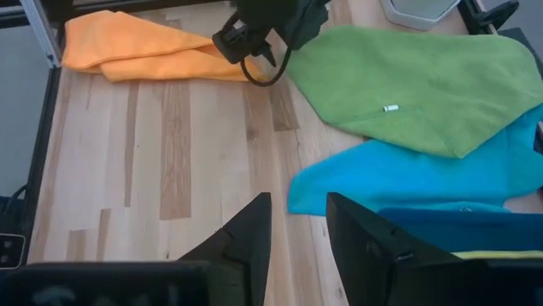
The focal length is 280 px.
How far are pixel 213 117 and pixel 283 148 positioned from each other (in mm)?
123

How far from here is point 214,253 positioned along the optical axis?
2.39 inches

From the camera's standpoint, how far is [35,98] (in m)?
0.477

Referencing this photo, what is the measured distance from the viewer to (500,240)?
0.353 metres

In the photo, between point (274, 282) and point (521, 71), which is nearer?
point (274, 282)

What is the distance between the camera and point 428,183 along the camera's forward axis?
1.240 feet

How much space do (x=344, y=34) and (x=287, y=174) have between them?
0.272m

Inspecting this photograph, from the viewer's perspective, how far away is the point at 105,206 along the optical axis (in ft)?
1.333

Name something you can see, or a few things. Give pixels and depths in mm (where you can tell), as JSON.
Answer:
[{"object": "yellow strip", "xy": [503, 254]}, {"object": "light blue towel", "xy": [400, 173], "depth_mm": 387}]

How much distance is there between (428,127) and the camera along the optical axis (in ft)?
1.331

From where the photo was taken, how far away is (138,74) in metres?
0.466

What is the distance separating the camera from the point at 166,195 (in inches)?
16.04

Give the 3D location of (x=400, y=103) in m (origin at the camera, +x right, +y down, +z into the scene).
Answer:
(0.200, -0.076, 0.434)

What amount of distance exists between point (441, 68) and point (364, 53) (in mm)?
123

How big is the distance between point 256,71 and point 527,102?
0.385 metres

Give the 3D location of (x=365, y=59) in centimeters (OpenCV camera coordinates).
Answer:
(15.7, -15.6, 46.9)

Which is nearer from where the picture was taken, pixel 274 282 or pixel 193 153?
pixel 274 282

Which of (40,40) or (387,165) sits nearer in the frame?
(387,165)
